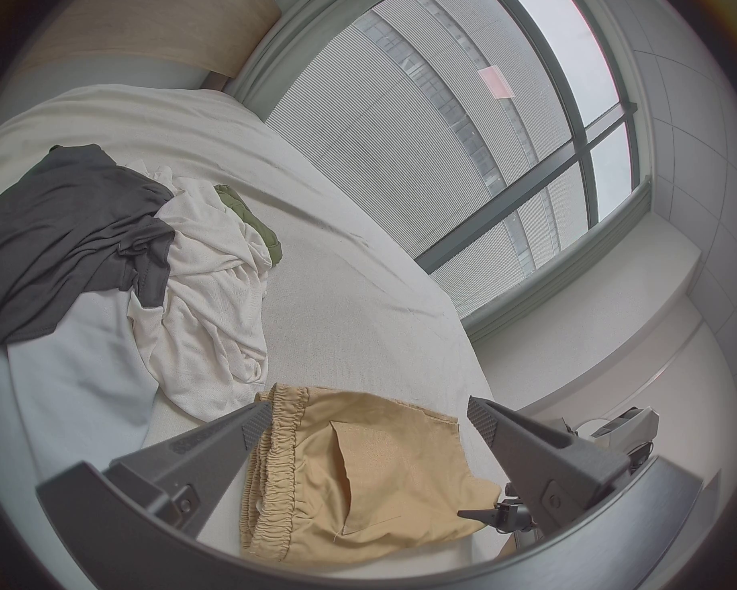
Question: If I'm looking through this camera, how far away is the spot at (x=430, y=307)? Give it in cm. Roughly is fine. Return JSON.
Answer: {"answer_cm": 92}

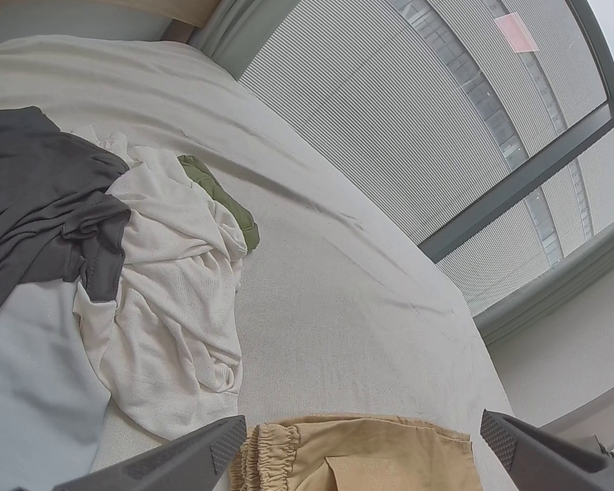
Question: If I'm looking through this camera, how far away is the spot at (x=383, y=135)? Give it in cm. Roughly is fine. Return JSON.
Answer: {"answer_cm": 113}

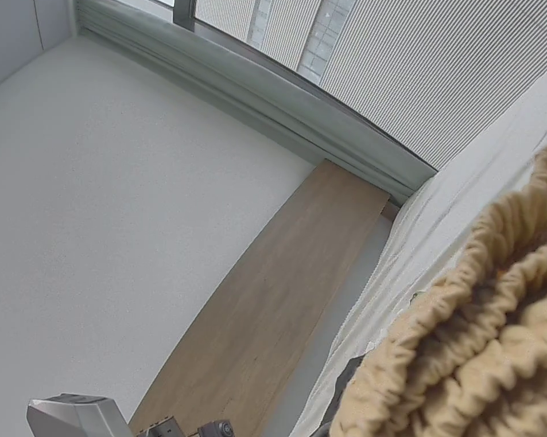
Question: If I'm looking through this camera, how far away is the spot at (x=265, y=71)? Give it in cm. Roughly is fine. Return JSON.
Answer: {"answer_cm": 138}

